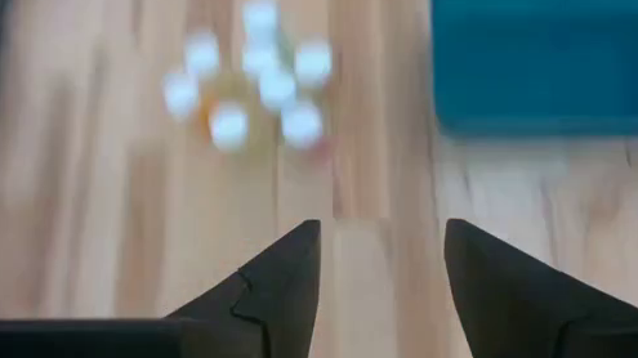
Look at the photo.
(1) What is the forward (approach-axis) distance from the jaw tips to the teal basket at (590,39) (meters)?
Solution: 0.248 m
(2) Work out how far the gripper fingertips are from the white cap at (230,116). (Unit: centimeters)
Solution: 20.3 cm
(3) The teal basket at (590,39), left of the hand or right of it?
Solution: right
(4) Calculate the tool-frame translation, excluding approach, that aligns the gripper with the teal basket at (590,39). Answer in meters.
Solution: right 0.183 m, up 0.032 m
